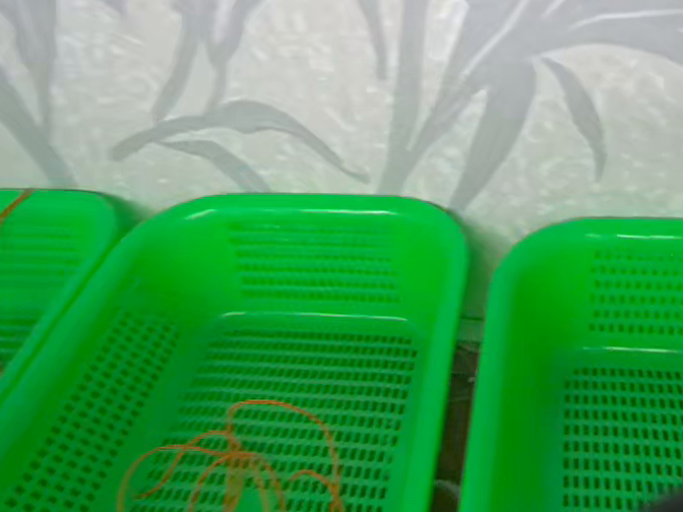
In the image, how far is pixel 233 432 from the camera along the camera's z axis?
0.534m

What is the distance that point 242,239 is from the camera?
573 millimetres

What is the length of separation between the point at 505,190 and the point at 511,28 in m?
0.123

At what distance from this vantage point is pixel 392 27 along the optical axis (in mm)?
435

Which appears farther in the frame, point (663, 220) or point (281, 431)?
point (281, 431)

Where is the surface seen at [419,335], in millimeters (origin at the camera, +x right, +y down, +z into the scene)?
(64, 57, 552)

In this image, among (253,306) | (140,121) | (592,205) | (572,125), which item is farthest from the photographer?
(253,306)

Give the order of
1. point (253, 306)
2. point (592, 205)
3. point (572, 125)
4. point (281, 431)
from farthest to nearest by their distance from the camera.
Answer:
point (253, 306) → point (281, 431) → point (592, 205) → point (572, 125)

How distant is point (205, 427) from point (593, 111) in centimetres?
34.7

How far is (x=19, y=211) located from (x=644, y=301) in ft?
1.659

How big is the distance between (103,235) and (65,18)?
0.152m

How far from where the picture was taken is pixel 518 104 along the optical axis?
0.442 metres

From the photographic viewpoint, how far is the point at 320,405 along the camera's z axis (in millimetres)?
534

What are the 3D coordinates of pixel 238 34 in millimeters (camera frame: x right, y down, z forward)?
(-68, -144, 479)

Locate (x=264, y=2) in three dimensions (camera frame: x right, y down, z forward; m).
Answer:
(-0.049, -0.157, 0.455)

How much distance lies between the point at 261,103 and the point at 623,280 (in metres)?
0.288

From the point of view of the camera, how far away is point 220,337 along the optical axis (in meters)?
0.602

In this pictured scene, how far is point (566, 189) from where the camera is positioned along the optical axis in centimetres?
47.3

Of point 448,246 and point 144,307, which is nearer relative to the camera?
point 448,246

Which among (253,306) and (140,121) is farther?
(253,306)

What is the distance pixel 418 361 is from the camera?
0.539m

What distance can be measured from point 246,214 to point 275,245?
0.032m

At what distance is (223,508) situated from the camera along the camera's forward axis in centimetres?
49.7
